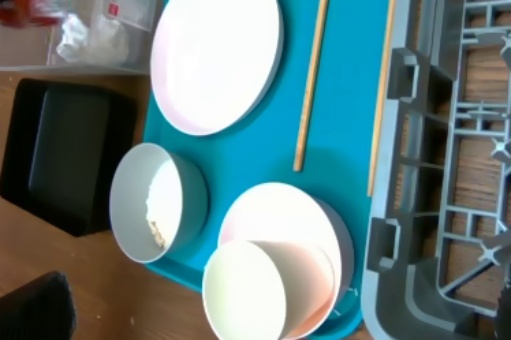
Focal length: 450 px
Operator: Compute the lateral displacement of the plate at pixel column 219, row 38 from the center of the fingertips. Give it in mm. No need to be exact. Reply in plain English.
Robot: For the plate at pixel column 219, row 38: 71 mm to the left.
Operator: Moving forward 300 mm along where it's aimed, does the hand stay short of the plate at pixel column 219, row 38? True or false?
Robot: true
